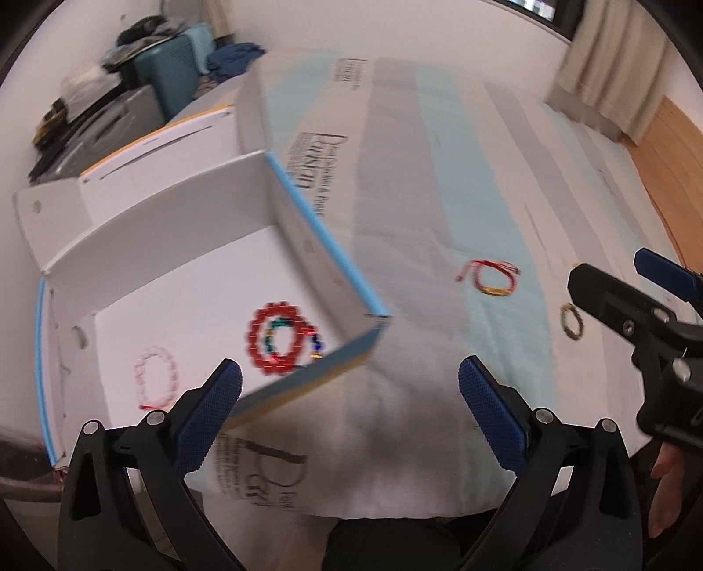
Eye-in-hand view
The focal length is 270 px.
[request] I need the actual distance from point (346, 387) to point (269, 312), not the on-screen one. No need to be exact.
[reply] 12 cm.
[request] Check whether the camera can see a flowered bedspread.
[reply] No.
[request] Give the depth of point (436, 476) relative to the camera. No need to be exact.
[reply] 22 cm.
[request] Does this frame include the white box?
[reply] Yes.
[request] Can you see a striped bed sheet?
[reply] Yes.
